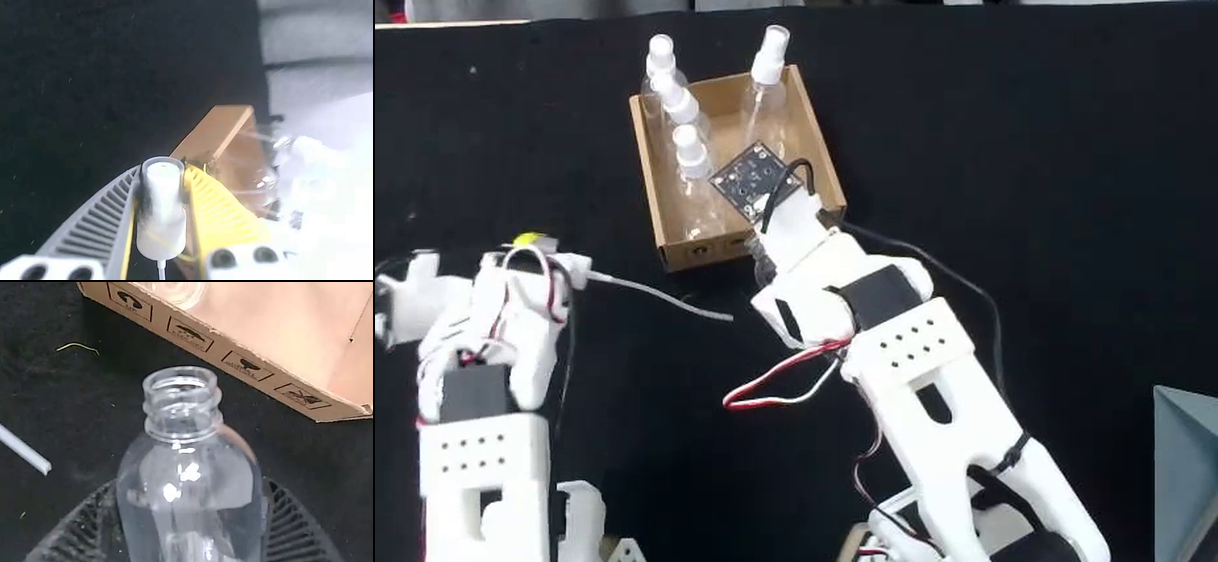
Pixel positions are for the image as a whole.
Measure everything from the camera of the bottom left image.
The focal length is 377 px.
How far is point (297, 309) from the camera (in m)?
0.221
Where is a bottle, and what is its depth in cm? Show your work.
Position in the image: (191, 490)
Endpoints: (118, 507), (261, 507)
Span in pixels = 261 - 118 = 143 px
Actual span: about 4.4 cm
Depth = focal length * actual span / span in pixels = 377 * 4.4 / 143 = 11.6 cm
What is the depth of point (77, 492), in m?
0.208
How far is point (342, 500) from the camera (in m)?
0.222
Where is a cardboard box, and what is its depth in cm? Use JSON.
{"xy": [208, 342], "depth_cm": 18.1}
